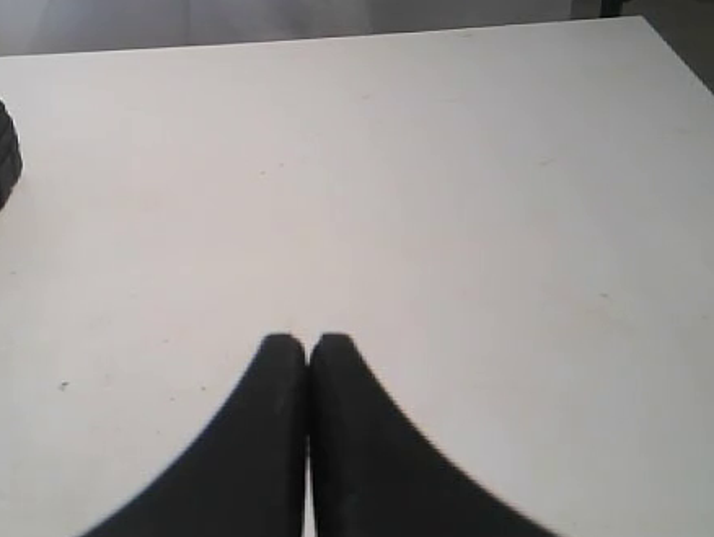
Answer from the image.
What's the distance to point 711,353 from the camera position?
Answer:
374 mm
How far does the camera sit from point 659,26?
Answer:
2255 mm
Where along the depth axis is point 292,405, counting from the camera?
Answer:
94 mm
